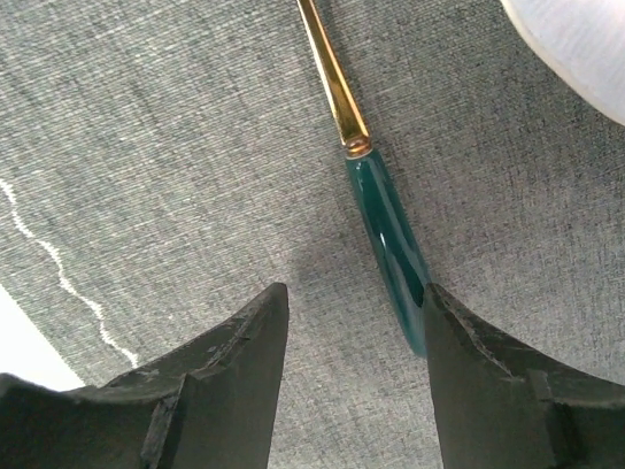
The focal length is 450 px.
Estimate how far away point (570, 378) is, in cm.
7.4
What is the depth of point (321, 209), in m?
0.15
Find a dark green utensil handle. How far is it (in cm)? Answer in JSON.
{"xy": [403, 269], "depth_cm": 15.3}
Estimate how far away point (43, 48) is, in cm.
11.8
